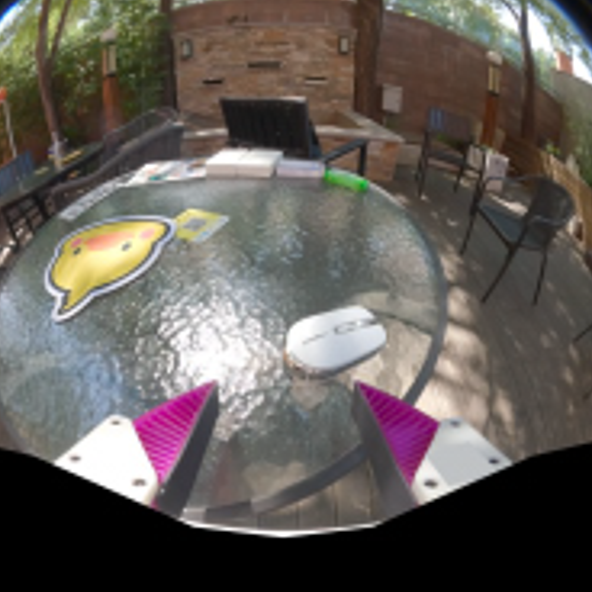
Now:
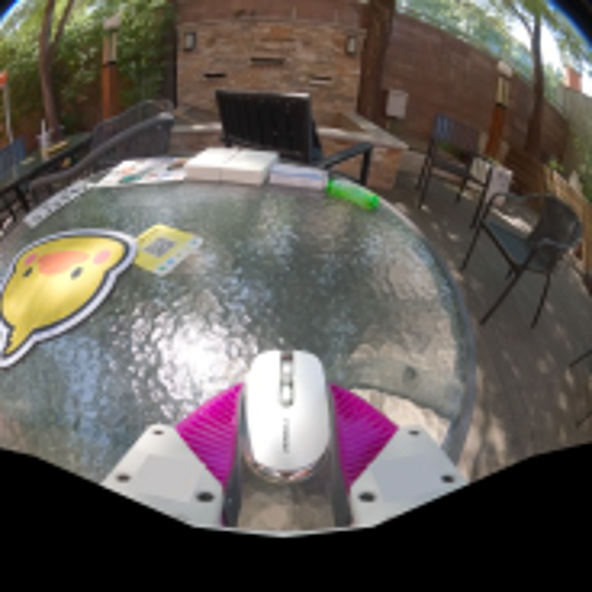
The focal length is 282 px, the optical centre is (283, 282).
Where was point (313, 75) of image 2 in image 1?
[309, 76]
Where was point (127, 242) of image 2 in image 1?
[166, 222]
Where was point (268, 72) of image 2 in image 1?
[265, 75]
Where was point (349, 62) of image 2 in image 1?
[342, 61]
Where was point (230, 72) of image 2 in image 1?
[227, 78]
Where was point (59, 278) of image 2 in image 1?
[110, 251]
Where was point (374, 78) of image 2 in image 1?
[368, 75]
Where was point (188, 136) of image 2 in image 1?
[193, 142]
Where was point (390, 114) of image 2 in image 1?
[386, 109]
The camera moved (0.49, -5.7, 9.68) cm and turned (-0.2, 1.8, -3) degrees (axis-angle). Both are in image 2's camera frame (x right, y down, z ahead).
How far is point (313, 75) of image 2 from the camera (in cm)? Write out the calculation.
Same point in image 1: (309, 76)
Lens distortion: too large to triangulate
Depth by eye ≈ 309.4 cm
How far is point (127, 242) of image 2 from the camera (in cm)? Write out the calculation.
Same point in image 1: (166, 222)
Lens distortion: too large to triangulate
Depth by eye ≈ 32.5 cm
